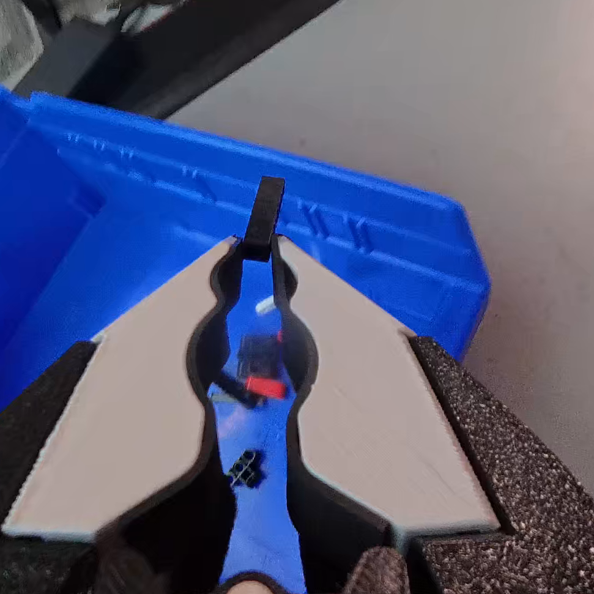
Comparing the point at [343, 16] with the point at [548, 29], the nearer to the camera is the point at [548, 29].
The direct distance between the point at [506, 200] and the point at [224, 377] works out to 183 mm.
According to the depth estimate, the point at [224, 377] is 269 mm from the camera.
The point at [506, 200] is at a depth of 278 mm.
